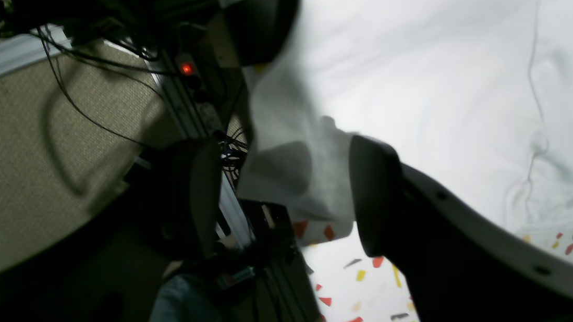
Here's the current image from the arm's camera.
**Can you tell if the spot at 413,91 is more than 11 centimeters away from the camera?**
yes

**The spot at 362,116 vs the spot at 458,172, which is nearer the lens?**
spot at 362,116

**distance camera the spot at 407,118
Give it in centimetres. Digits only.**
15.9

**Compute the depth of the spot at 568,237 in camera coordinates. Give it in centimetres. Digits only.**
26.2

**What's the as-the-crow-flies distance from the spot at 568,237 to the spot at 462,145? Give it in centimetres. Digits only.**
19.0

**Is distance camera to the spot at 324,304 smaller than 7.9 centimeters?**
no

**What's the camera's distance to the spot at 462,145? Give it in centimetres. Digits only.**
17.7

